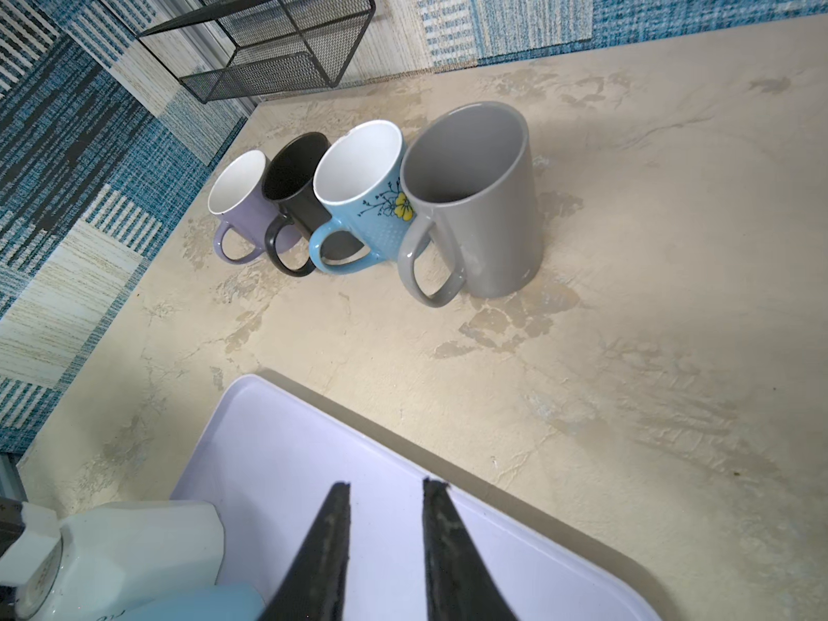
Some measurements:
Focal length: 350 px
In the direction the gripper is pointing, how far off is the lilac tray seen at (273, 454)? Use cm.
Looks like 16.8 cm.
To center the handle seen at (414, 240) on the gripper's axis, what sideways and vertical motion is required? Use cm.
In the tool frame, pointing the fingers straight at the handle seen at (414, 240) calls for a shift of 2.1 cm to the right and 2.2 cm up.
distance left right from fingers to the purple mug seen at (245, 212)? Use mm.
From here, 151 mm to the left.
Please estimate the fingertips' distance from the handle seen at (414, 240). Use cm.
My estimate: 15.9 cm.
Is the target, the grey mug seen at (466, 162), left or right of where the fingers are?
My answer: right.
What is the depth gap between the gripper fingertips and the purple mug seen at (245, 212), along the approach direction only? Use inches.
The purple mug seen at (245, 212): 12.9 in.
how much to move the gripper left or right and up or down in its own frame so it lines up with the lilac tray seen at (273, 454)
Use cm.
Move 10.0 cm to the left and 16.9 cm down.
